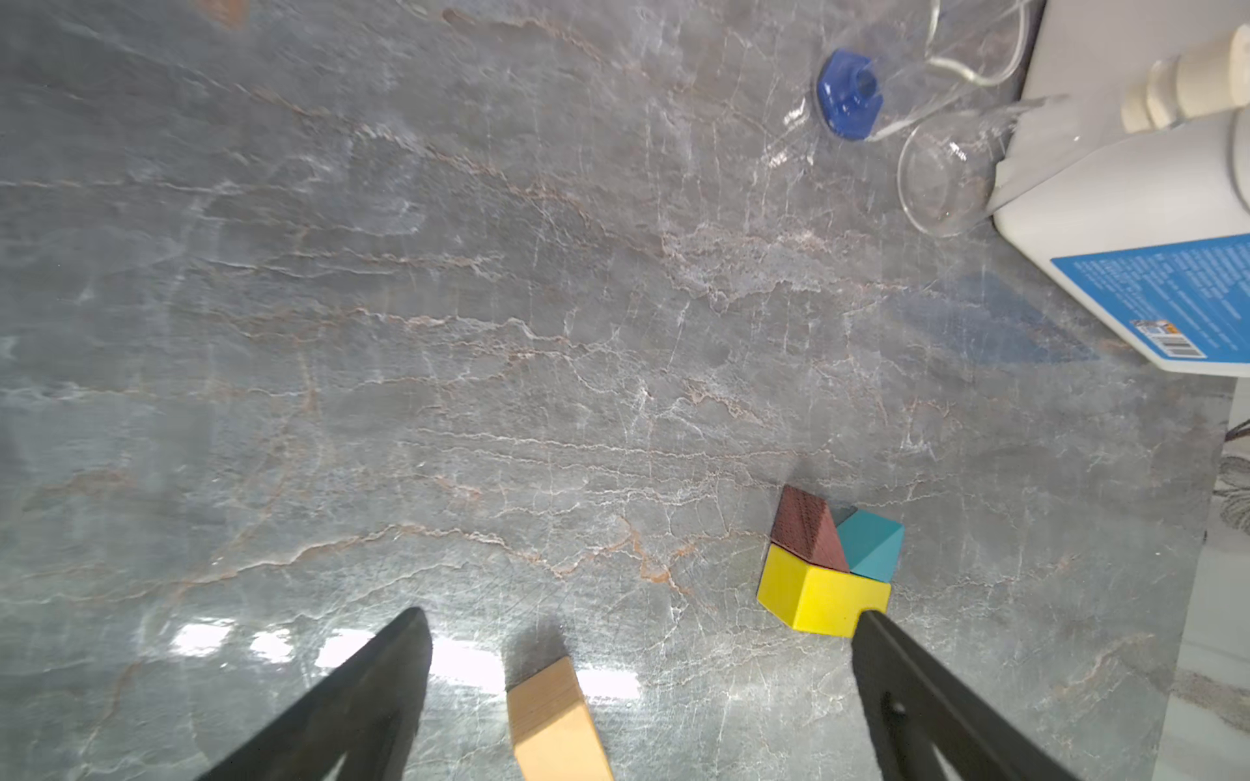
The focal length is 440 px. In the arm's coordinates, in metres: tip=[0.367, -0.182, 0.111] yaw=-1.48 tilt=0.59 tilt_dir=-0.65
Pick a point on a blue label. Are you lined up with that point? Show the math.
Blue label: at (1150, 290)
Spot straight below the gripper: (540, 504)
Offset right in the picture ≈ 0.381 m
Offset up in the picture ≈ 0.100 m
Picture right, in the arm's axes = (cos(yaw), sin(yaw)) = (cos(-1.48), sin(-1.48)) = (0.091, -0.996)
Picture up, in the arm's axes = (-sin(yaw), cos(yaw)) = (0.996, 0.091)
Move = offset right * picture right + offset up * picture up = 0.381 * (0.091, -0.996) + 0.100 * (0.996, 0.091) = (0.134, -0.370) m
Target = tip + move = (0.367, -0.182) + (0.134, -0.370) = (0.501, -0.552) m
Length of the move = sqrt(0.134^2 + (-0.370)^2) = 0.394 m
Lined up (within 0.02 m)? 0.394 >= 0.02, so no
